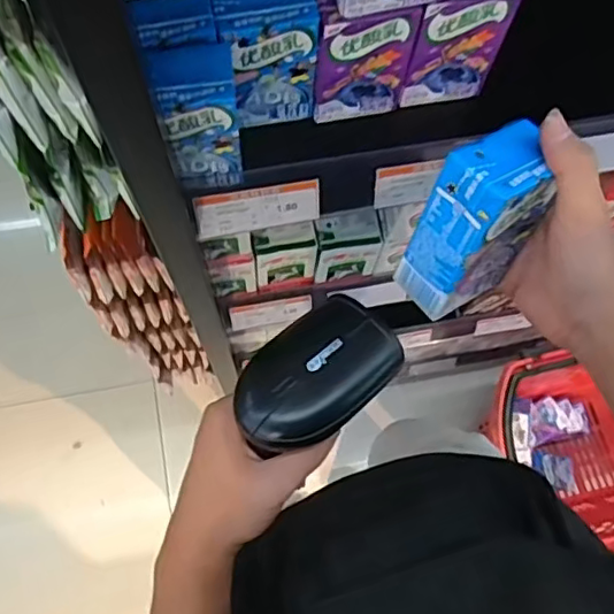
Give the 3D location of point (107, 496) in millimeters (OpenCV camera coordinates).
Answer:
(-422, 400, 1368)

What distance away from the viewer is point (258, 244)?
670 millimetres

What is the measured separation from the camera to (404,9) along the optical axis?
0.419 metres

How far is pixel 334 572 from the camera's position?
1.256 feet

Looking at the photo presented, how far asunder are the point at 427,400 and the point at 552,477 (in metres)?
0.298

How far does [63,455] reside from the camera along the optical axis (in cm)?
137.9

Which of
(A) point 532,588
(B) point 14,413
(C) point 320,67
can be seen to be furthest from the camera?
(B) point 14,413

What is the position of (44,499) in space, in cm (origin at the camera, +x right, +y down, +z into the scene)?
(-55.7, 40.8, 136.5)

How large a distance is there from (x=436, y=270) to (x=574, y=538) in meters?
0.200

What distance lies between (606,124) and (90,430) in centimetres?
117.8

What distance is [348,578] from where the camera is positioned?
0.369 meters

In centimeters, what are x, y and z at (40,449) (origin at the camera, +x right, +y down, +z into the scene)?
(-56.5, 30.1, 137.0)

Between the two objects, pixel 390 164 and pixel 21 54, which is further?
pixel 390 164

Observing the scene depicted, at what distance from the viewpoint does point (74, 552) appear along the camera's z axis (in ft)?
4.492

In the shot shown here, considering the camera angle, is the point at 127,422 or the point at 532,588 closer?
the point at 532,588

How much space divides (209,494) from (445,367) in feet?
3.491

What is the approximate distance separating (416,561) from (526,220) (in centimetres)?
20.2

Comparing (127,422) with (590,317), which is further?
(127,422)

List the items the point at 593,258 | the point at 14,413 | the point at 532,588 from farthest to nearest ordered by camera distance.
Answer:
the point at 14,413 → the point at 593,258 → the point at 532,588

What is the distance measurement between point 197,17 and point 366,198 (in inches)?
7.09

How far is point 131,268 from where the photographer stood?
0.595 meters

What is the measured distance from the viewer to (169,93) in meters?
0.388

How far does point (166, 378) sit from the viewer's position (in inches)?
41.14
